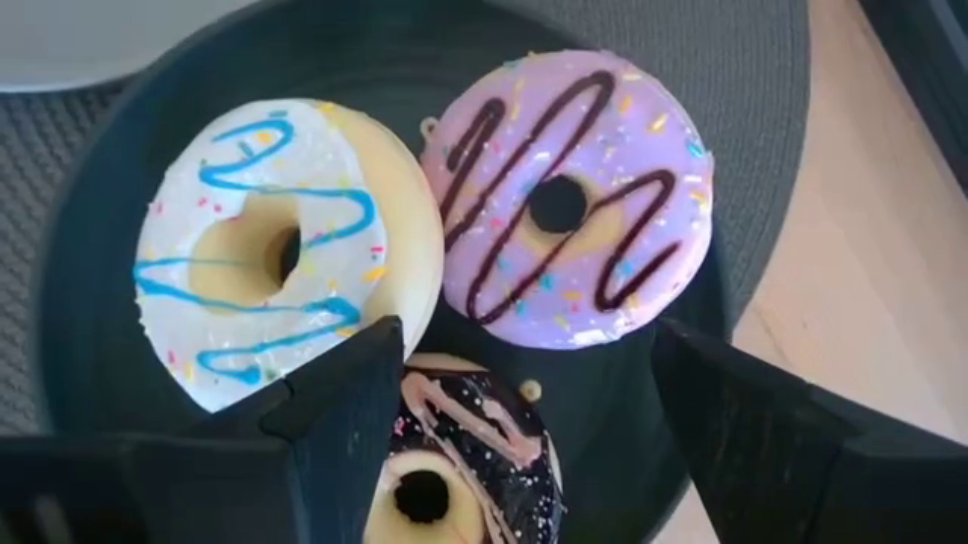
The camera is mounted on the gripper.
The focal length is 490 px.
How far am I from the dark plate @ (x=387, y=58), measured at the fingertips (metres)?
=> 0.103 metres
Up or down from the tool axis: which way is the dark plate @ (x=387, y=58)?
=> up
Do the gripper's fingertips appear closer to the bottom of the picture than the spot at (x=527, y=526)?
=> no
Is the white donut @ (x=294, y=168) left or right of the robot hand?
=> left
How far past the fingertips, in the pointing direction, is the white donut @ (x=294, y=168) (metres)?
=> 0.022 metres
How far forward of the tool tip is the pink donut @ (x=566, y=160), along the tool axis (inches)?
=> 1.2 inches
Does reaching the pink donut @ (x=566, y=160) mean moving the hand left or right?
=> right
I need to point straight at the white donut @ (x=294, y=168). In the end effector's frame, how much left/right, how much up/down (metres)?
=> left: 0.056 metres / up: 0.038 metres
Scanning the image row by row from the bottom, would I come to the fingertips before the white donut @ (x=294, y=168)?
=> yes
